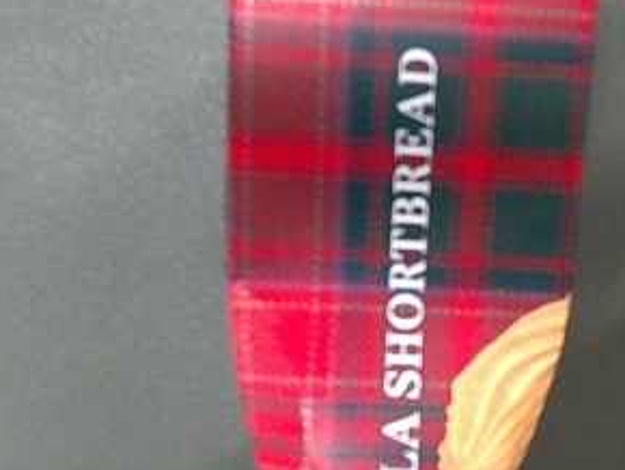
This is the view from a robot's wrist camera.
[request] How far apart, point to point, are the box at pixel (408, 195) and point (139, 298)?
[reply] 13.0 cm
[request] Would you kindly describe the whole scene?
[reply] A package with a red and dark green tartan pattern lies against a plain grey surface, partly cut off by the frame. White lettering running up its side includes the word "SHORTBREAD", and a golden, ridged biscuit is pictured near the lower right. No gripper fingers are clearly visible.
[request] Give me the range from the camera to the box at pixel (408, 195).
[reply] 9.0 cm
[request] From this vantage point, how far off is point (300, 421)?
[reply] 9.6 cm
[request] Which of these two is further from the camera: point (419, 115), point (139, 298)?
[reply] Point (139, 298)
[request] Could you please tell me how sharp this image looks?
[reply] The image is somewhat soft and grainy, though the large white lettering is still readable.
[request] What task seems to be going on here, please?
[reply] Possibly viewing or approaching a packaged item
